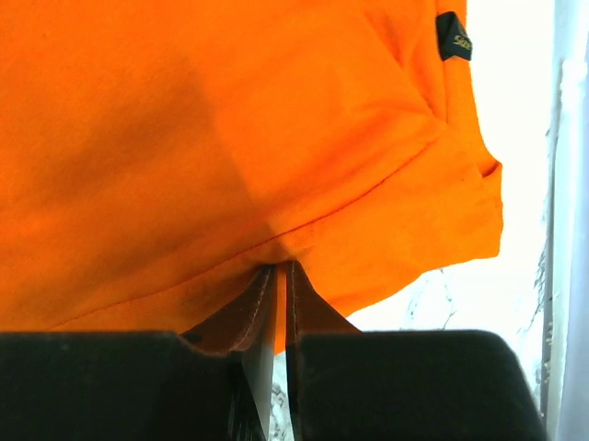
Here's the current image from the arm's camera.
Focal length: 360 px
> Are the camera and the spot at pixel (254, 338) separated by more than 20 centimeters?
no
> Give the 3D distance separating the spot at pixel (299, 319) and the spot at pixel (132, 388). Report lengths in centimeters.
The real-world distance between the spot at pixel (299, 319) and the spot at pixel (132, 388) is approximately 5.9 centimeters.
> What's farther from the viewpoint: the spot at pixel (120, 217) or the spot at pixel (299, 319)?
Of the spot at pixel (120, 217) and the spot at pixel (299, 319), the one with the larger depth is the spot at pixel (120, 217).
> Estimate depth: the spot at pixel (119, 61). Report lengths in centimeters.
The distance from the camera to the spot at pixel (119, 61) comes out to 10.5 centimeters.
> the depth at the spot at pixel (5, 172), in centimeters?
The spot at pixel (5, 172) is at a depth of 10.3 centimeters.
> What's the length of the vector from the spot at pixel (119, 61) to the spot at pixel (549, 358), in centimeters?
The actual distance between the spot at pixel (119, 61) and the spot at pixel (549, 358) is close to 39.1 centimeters.
